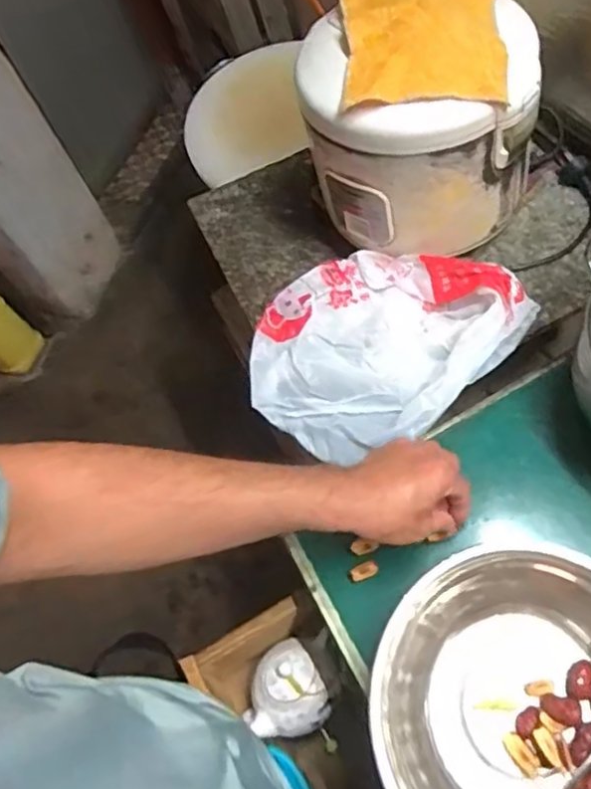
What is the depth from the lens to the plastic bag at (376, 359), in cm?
71.1
